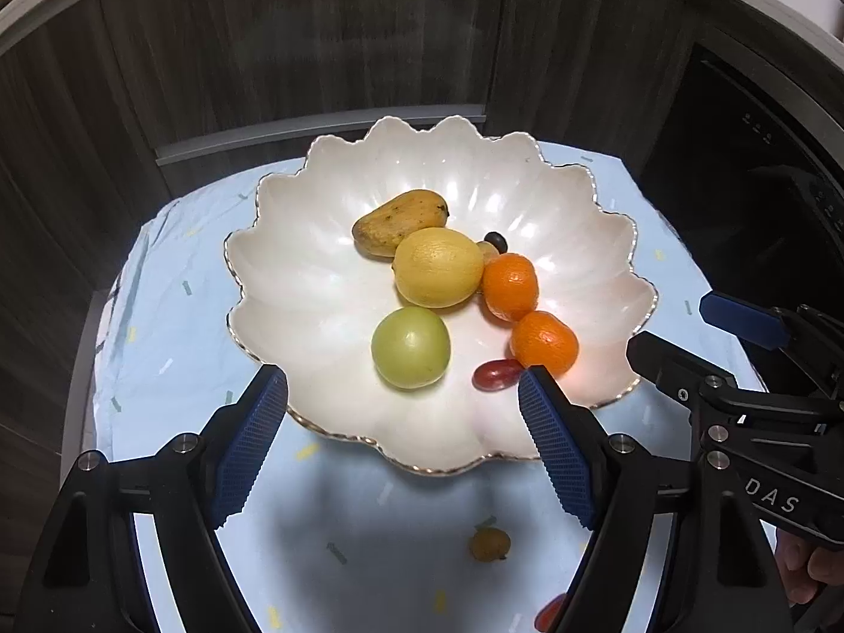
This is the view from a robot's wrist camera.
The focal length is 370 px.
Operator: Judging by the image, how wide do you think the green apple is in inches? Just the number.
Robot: 1.8
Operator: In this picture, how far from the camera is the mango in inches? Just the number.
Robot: 10.5
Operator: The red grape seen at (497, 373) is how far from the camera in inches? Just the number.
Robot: 8.6
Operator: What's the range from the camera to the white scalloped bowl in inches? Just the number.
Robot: 10.2
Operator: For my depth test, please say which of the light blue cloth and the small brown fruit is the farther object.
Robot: light blue cloth
